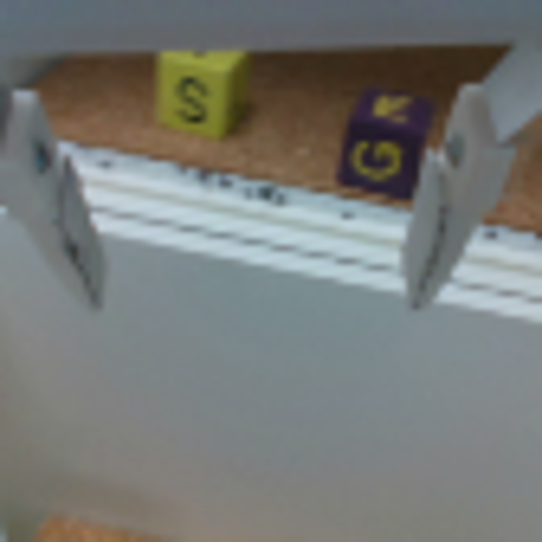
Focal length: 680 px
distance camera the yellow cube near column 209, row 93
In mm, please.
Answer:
322mm
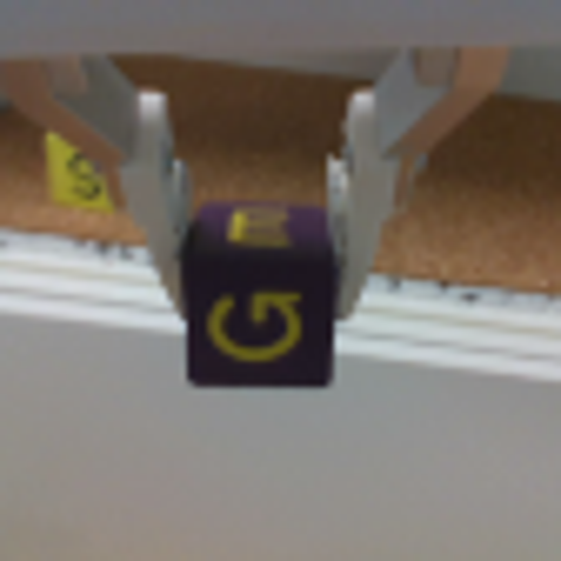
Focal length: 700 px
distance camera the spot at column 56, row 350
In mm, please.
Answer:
299mm
